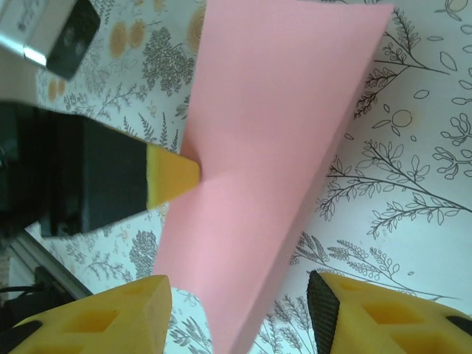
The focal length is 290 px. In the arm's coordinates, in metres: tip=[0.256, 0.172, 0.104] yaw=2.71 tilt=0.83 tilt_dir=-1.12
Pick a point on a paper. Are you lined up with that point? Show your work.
Paper: pixel (273, 140)
Where the gripper would land if lowered straight down: (345, 242)
Error right in the image ≈ -0.023 m
Error up in the image ≈ 0.058 m
Image right, in the arm's axes = (cos(yaw), sin(yaw)) = (cos(2.71), sin(2.71)) = (-0.908, 0.418)
Image up, in the arm's axes = (-sin(yaw), cos(yaw)) = (-0.418, -0.908)
Move = error right * image right + error up * image up = -0.023 * (-0.908, 0.418) + 0.058 * (-0.418, -0.908) = (-0.003, -0.062) m
Goal = tip + move = (0.256, 0.172) + (-0.003, -0.062) = (0.253, 0.110) m
Distance to move = sqrt((-0.003)^2 + (-0.062)^2) = 0.062 m
Lined up (within 0.02 m)? 0.062 >= 0.02, so no
